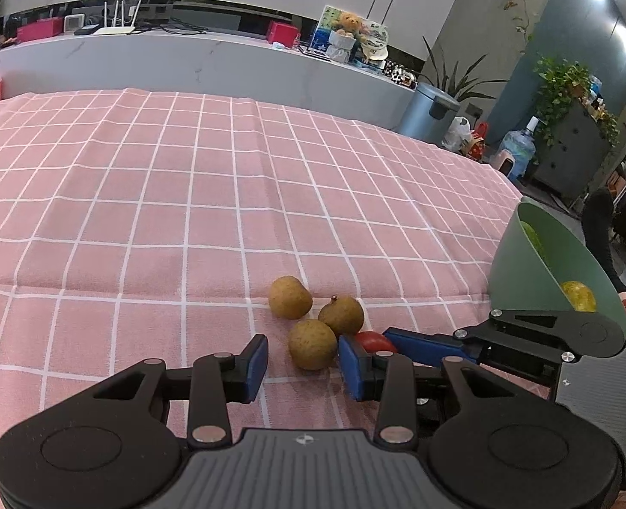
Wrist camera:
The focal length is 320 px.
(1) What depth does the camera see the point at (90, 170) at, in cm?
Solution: 22 cm, roughly.
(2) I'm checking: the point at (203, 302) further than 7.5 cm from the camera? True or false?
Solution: true
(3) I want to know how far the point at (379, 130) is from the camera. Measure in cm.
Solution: Depth: 49 cm.
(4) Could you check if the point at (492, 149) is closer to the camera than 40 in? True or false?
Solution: false
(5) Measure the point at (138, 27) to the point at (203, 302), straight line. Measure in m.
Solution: Around 1.68 m, point to point.
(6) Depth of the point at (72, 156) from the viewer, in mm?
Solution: The camera is 229 mm from the point at (72, 156).
